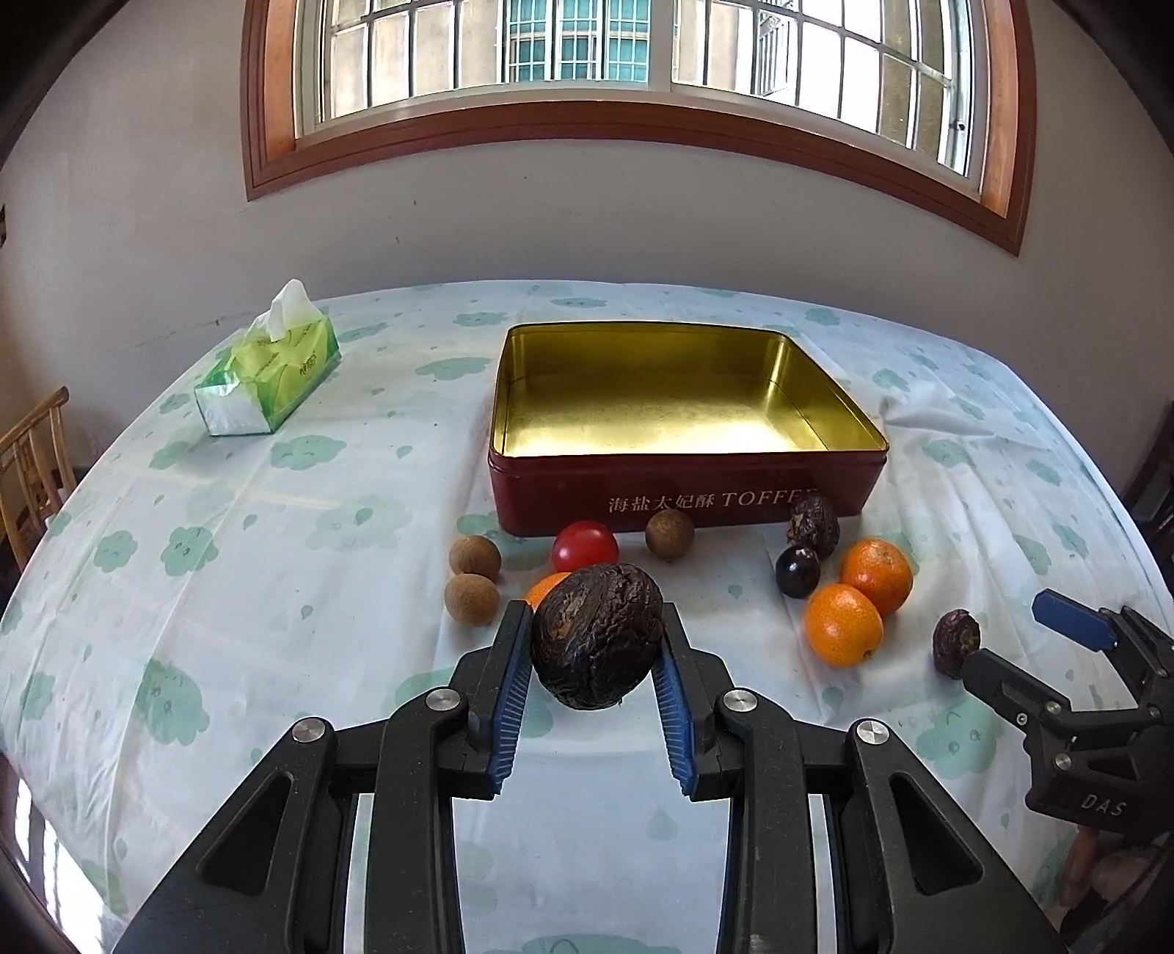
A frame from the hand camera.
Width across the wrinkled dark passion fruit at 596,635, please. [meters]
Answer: 0.031 m
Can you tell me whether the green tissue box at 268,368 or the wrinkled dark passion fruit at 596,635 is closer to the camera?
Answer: the wrinkled dark passion fruit
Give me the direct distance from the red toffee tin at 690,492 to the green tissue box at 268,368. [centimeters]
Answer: 34.9 cm
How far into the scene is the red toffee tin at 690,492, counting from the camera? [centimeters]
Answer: 23.0 cm
